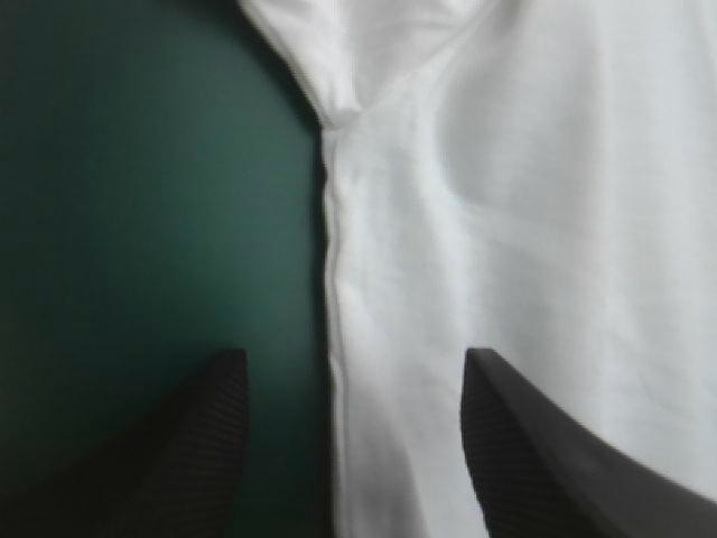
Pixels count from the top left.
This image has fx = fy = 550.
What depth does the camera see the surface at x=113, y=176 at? Approx. 12.6 centimeters.
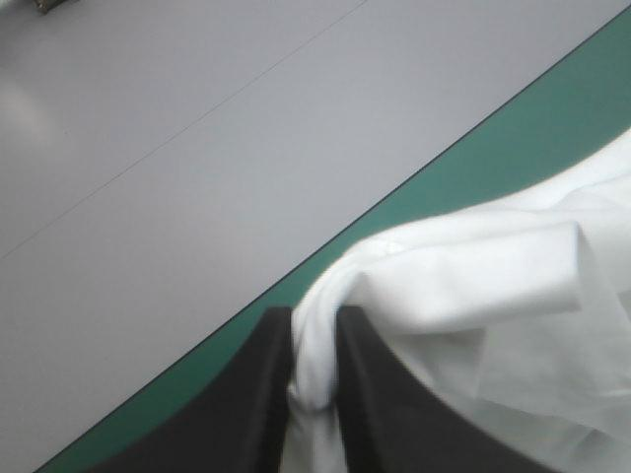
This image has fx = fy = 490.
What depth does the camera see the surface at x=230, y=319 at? Approx. 33.0 centimeters.
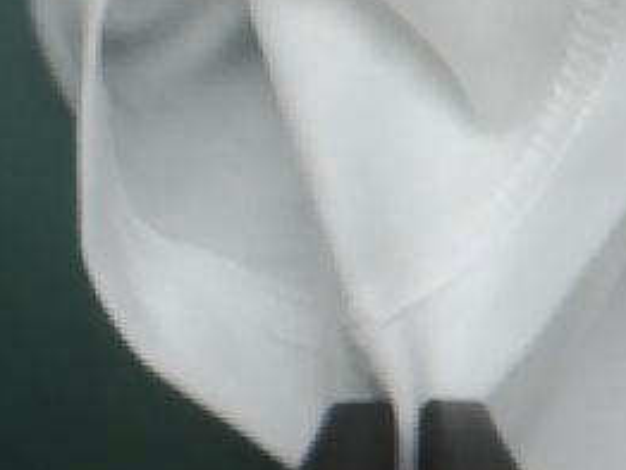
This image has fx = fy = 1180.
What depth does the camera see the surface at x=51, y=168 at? Approx. 19.9 centimeters.
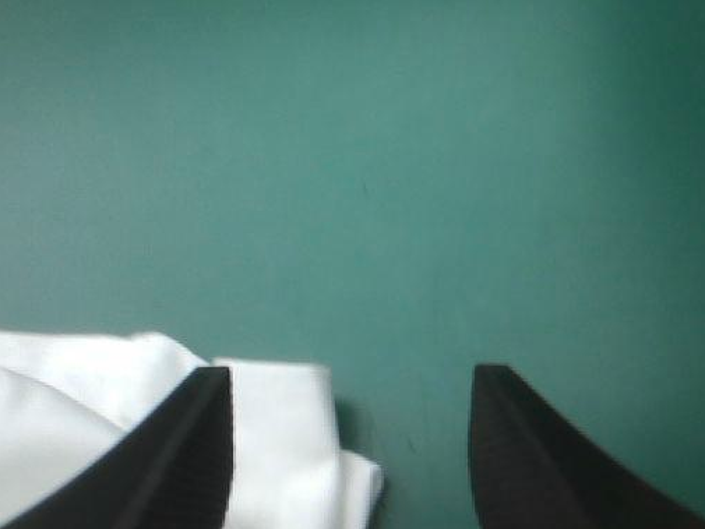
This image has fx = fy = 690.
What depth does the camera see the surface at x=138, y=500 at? Approx. 7.7 centimeters.
